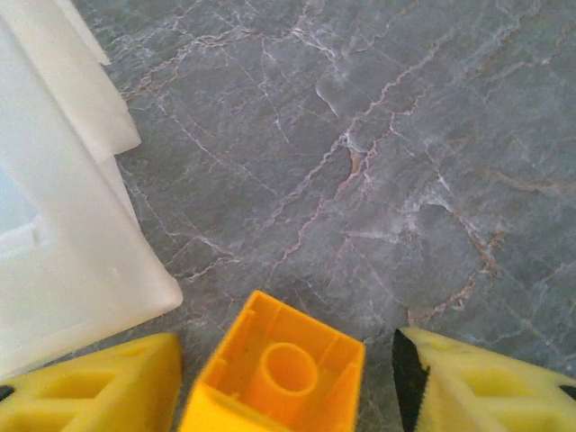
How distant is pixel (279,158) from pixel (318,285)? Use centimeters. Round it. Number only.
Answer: 4
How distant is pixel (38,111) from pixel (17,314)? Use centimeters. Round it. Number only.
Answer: 4
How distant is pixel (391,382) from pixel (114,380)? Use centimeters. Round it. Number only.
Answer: 7
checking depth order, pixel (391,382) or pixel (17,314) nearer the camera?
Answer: pixel (17,314)
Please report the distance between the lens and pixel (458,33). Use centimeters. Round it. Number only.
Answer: 12
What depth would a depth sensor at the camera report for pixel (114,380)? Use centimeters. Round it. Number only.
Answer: 7
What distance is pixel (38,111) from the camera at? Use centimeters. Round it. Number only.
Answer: 5
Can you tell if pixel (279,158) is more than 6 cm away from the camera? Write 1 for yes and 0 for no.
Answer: 1
